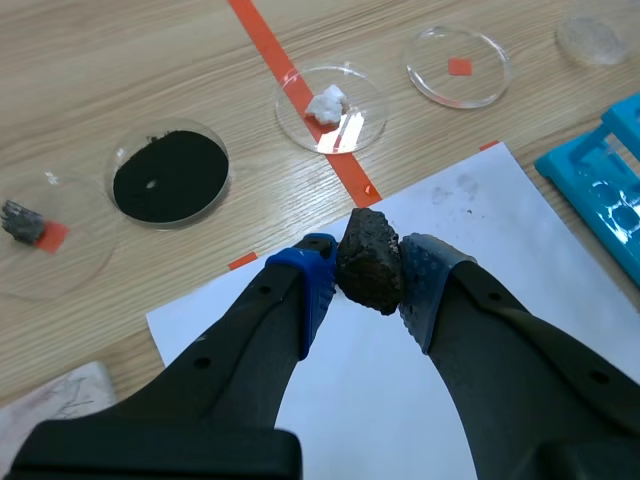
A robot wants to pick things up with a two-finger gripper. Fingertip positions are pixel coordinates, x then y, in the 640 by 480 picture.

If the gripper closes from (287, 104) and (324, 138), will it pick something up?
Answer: No

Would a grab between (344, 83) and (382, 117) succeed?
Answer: No

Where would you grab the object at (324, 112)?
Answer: [[309, 95], [350, 129]]

